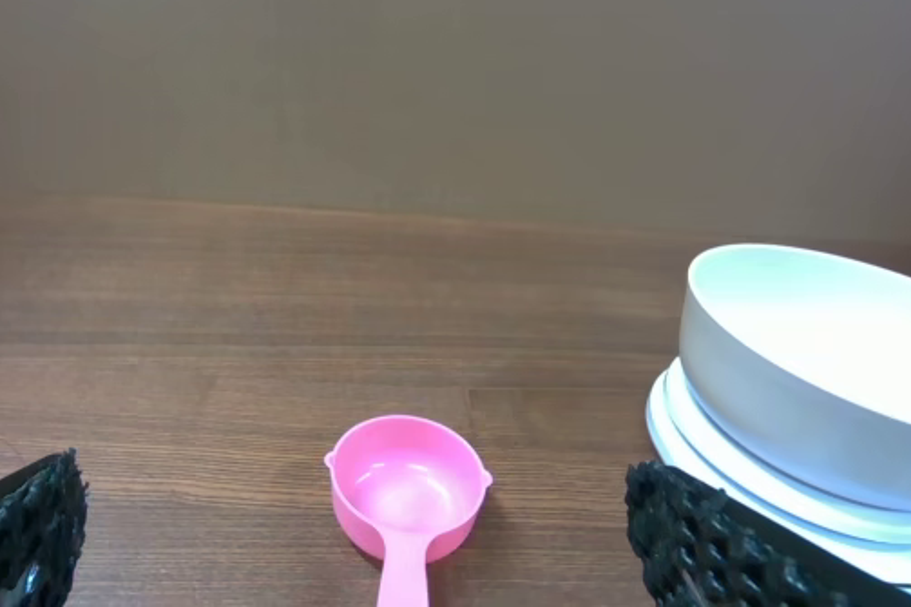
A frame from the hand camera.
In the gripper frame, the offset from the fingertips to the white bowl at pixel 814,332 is 27.2 cm right, 11.2 cm down and 23.7 cm forward.
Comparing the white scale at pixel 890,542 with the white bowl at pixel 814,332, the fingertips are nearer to the white scale.
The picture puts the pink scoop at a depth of 30.7 cm.
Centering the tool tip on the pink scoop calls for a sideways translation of 2.2 cm right.
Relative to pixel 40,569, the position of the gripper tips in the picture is higher.
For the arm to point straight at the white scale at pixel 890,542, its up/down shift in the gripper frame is 15.2 cm down.
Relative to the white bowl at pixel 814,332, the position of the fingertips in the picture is lower.
